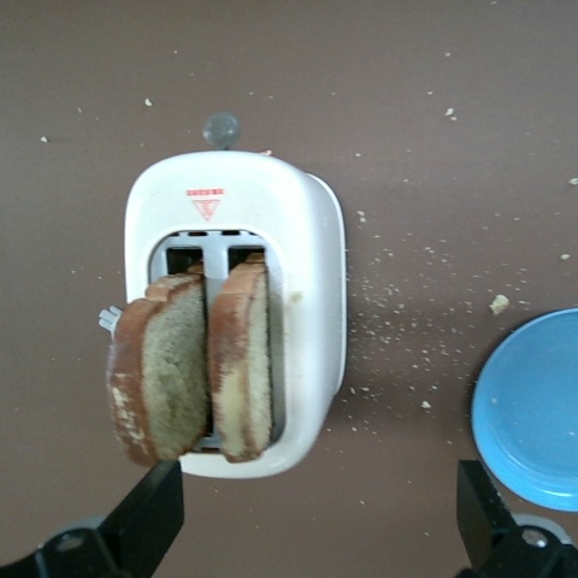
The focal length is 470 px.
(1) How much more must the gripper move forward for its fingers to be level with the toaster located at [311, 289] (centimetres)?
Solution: ~14.2 cm.
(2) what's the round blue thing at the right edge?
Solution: It's a blue plate.
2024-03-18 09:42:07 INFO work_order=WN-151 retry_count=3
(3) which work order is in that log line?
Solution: The work order is WN-151.
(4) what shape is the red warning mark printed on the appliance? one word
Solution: Triangle
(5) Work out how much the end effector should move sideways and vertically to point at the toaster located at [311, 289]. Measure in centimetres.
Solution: 1.5 cm left; 5.3 cm up.
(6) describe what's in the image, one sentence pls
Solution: A top-down view of a white toaster holding two slices of bread on a crumb-covered brown surface, with a blue plate to the right and black gripper fingers at the bottom.
